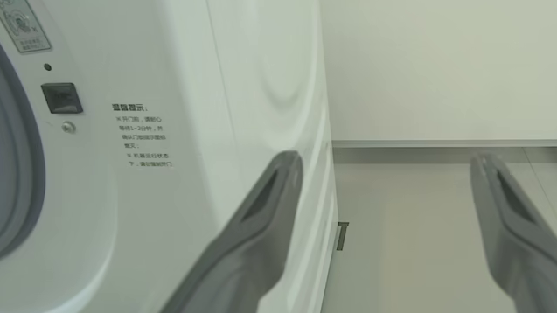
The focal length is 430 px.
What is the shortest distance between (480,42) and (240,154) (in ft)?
2.288

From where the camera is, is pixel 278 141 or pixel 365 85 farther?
pixel 365 85

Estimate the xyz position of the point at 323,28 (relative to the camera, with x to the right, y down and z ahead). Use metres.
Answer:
(0.085, -0.261, 0.893)

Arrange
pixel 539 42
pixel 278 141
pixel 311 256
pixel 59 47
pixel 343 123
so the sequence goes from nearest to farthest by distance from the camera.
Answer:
pixel 59 47
pixel 278 141
pixel 311 256
pixel 539 42
pixel 343 123

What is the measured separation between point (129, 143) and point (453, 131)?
0.809 m

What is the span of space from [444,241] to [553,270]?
2.483 feet

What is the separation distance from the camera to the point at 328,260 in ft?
2.384

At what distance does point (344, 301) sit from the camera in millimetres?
689

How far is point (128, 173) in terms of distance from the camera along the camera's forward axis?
0.291m

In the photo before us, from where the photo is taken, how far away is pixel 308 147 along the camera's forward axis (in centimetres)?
56.6

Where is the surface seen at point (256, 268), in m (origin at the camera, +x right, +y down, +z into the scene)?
(-0.004, 0.020, 0.080)

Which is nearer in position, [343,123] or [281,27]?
[281,27]

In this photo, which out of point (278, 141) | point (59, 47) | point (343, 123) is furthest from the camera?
point (343, 123)

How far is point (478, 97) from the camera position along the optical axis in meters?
0.887

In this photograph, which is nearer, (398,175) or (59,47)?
(59,47)

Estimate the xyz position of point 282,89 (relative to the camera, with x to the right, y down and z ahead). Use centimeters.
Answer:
(0.2, -6.6, 44.3)

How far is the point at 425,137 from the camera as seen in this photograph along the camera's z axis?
37.76 inches

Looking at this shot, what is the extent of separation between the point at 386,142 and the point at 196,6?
31.13 inches

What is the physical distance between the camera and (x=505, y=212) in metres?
0.085

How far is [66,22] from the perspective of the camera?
260 millimetres

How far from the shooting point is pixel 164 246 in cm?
31.8

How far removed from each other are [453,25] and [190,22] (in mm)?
714

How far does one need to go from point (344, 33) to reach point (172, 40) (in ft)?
2.267
